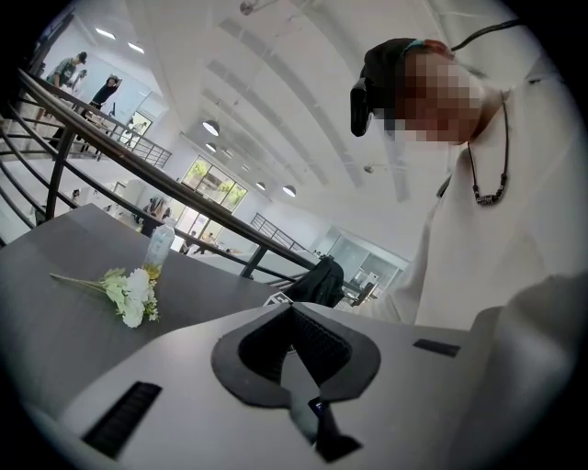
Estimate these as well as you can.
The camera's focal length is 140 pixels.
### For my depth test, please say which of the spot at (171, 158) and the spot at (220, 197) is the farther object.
the spot at (220, 197)

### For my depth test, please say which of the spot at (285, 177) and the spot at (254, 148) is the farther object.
the spot at (285, 177)

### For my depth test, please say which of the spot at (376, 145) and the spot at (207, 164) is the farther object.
the spot at (207, 164)

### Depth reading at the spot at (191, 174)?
555 cm

